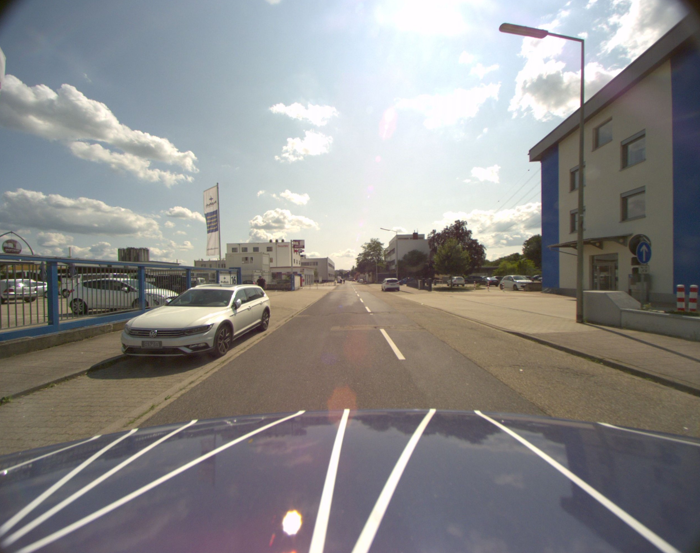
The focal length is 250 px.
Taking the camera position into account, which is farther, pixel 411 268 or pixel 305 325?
pixel 411 268

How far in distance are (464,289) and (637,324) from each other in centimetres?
2011

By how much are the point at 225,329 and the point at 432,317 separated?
7.34m

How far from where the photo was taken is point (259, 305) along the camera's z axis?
7.72 m

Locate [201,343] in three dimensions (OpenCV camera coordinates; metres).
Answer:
(-2.79, 1.27, 4.70)

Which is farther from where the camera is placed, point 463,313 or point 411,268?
point 411,268

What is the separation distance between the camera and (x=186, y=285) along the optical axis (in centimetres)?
1073

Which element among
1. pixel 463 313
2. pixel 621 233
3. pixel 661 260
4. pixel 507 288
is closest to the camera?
pixel 463 313

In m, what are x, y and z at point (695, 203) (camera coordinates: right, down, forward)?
(15.54, -3.28, 11.72)

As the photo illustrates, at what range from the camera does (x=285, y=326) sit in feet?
31.1

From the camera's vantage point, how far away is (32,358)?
16.6 ft

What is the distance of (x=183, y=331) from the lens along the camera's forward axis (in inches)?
186

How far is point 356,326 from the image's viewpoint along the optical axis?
884 centimetres

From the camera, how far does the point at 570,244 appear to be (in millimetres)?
17823

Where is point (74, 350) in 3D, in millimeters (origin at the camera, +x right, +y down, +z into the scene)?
(-6321, 1697, 5700)

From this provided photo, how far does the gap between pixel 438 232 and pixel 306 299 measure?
49.6 metres

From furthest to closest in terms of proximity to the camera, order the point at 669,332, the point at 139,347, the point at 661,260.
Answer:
1. the point at 661,260
2. the point at 669,332
3. the point at 139,347

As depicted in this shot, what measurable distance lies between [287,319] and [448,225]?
195 feet

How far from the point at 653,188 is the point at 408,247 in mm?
58894

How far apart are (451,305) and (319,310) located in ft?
23.8

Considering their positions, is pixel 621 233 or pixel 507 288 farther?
pixel 507 288

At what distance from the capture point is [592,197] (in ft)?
56.1

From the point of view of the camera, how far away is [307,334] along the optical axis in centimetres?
776
